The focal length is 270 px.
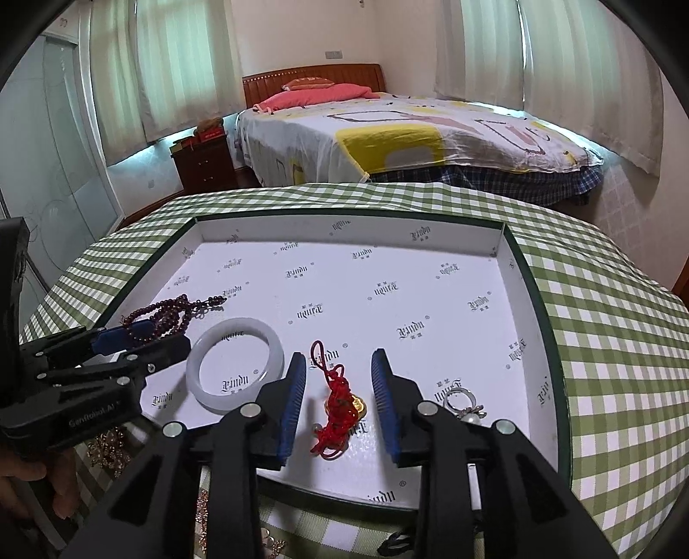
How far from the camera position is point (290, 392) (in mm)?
91

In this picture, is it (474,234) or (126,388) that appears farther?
(474,234)

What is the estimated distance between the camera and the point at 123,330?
0.143 meters

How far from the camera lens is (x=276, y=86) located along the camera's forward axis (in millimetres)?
1735

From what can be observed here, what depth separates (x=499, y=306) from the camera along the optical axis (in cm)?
17.2

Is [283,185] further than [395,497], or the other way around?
[283,185]

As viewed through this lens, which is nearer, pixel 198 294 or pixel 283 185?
pixel 198 294

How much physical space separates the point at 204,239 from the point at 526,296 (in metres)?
0.333

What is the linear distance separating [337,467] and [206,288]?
0.191 m

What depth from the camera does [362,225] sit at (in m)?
0.232

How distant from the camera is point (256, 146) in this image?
1.076 metres

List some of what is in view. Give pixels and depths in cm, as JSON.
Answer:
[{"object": "red knotted charm", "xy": [339, 400], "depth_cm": 12.5}, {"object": "pearl", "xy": [463, 402], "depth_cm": 12.8}]

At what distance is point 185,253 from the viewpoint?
0.264 metres

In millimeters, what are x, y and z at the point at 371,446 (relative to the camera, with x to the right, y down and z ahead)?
(18, 78, 119)

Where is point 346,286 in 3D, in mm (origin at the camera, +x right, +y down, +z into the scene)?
(7, -7, 206)

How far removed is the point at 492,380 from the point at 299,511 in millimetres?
130

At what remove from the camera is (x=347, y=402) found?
0.125 m

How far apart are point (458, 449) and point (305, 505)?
8.8cm
